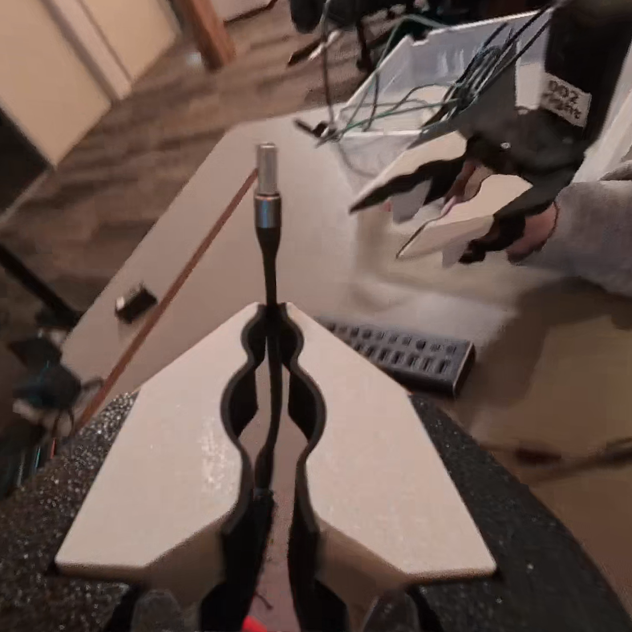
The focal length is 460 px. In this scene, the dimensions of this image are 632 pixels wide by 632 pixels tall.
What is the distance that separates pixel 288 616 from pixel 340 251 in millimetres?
404

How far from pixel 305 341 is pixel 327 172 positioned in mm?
649

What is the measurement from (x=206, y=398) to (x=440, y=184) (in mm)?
321

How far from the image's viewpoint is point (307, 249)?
0.62 meters

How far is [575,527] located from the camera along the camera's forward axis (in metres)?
0.31

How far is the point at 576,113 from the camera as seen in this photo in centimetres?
34.5

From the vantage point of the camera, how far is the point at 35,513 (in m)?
0.06

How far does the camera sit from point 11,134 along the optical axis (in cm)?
361.3

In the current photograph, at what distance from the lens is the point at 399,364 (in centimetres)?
41.6

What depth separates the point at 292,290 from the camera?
1.883 ft

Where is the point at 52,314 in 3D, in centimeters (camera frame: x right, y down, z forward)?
(-135.0, -0.1, 221.9)

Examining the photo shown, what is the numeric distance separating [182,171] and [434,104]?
239.8 cm

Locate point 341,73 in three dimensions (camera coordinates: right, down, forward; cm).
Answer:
(11.8, -133.8, 273.5)

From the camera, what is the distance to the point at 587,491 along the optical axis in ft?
1.06

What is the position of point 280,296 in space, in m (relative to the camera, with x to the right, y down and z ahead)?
(-0.049, -0.021, 0.574)

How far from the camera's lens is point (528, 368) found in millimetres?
399
